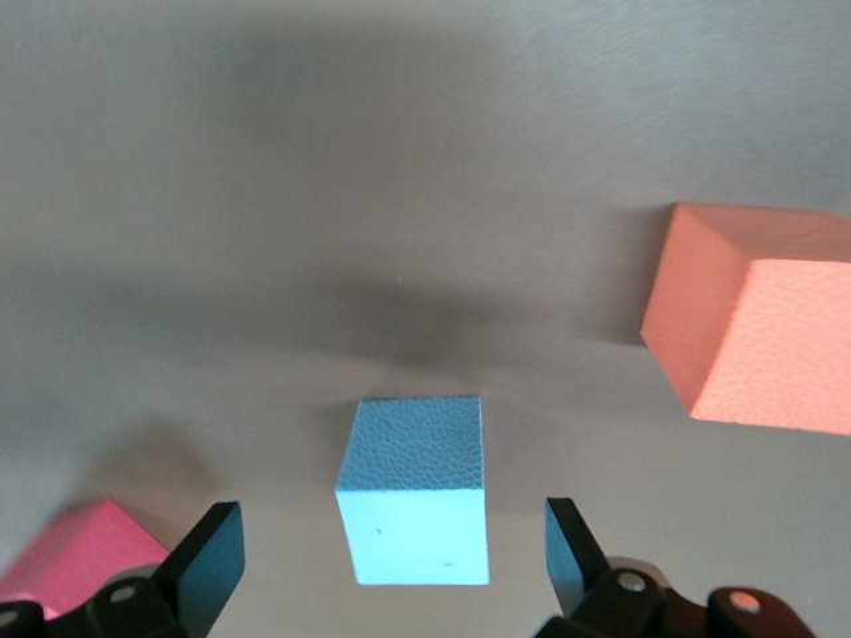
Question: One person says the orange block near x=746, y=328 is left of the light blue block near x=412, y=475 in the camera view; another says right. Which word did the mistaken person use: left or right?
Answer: left

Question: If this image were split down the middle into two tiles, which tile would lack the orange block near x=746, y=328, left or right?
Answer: left

